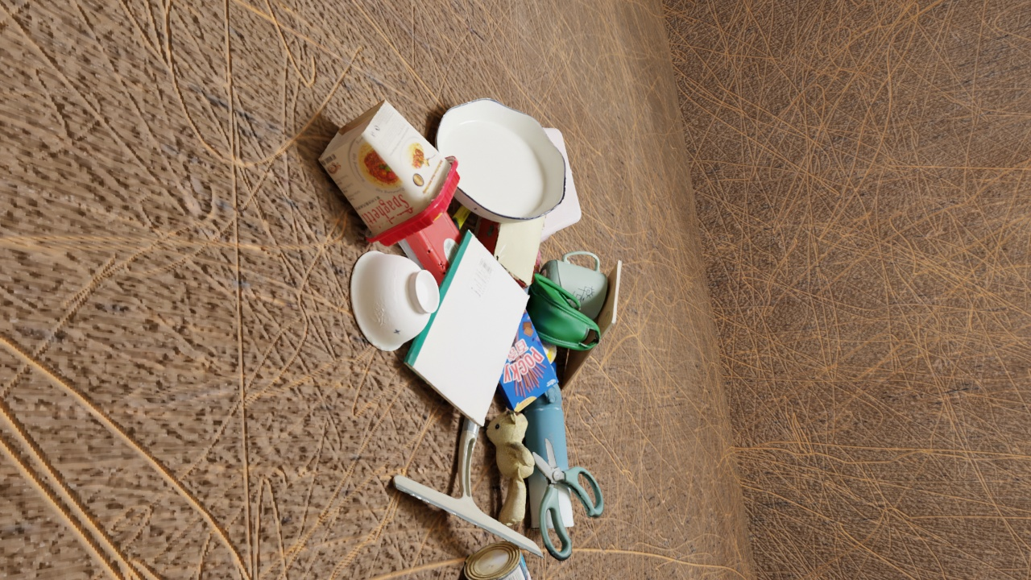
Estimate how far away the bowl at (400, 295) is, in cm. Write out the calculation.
Edge pixels: (392, 254), (392, 351)
True size across the view ≈ 11.2 cm
Size in the image = 351 − 254 = 97 px
Focal length ≈ 740 px
Distance = focal length × true size / size in the image = 740 × 11.2 / 97 = 85.4 cm
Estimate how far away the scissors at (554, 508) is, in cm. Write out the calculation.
Edge pixels: (547, 440), (559, 560)
True size across the view ≈ 17.3 cm
Size in the image = √((559 − 547)² + (560 − 440)²) = 121 px
Distance = focal length × true size / size in the image = 740 × 17.3 / 121 = 105.8 cm
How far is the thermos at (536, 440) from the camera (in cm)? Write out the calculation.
Edge pixels: (556, 385), (567, 527)
True size across the view ≈ 21.8 cm
Size in the image = √((567 − 556)² + (527 − 385)²) = 142 px
Distance = focal length × true size / size in the image = 740 × 21.8 / 142 = 113.6 cm
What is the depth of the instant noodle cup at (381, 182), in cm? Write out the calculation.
Edge pixels: (361, 114), (430, 225)
True size across the view ≈ 14.7 cm
Size in the image = √((430 − 361)² + (225 − 114)²) = 131 px
Distance = focal length × true size / size in the image = 740 × 14.7 / 131 = 83.0 cm
